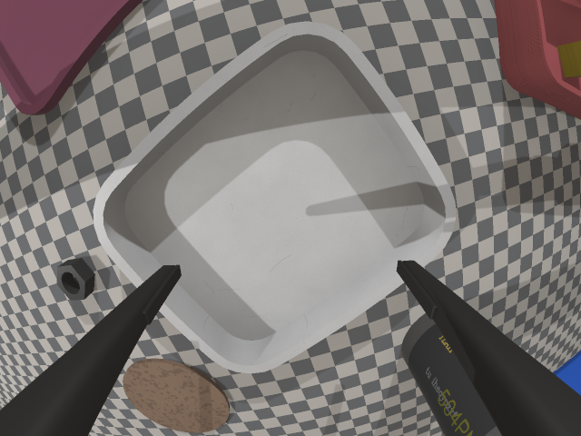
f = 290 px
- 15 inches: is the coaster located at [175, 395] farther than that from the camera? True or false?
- false
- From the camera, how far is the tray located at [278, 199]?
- Maybe 6.2 inches.
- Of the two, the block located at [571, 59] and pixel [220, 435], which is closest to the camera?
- The block located at [571, 59] is closest.
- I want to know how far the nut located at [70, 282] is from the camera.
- Looks like 6.4 inches.
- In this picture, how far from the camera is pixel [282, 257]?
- Somewhere near 6.6 inches.
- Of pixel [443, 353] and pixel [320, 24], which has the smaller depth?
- Pixel [320, 24] is nearer the lens.
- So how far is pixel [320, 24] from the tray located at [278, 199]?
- approx 3.6 inches
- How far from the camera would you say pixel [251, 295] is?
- Depth: 6.8 inches.
